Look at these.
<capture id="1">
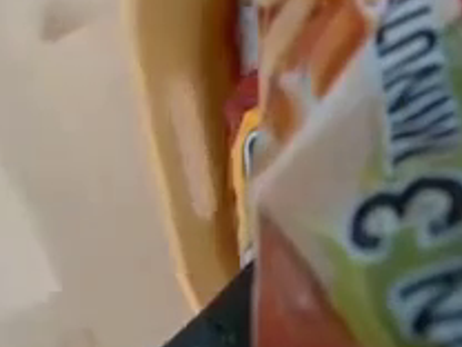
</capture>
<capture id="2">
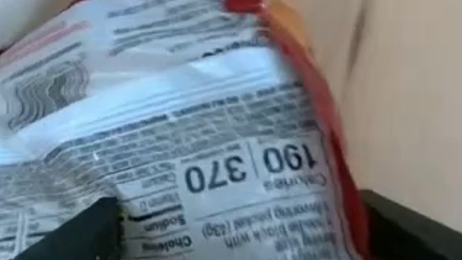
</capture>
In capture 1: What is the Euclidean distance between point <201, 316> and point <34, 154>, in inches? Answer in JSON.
{"estimate_in": 10.3}

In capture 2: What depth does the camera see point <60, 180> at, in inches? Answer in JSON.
{"estimate_in": 4.3}

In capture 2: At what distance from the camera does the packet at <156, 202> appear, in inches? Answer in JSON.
{"estimate_in": 3.9}

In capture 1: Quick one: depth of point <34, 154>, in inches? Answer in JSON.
{"estimate_in": 12.7}

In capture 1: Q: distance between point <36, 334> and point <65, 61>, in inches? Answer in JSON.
{"estimate_in": 4.8}

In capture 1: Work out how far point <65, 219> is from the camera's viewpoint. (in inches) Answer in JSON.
{"estimate_in": 12.7}

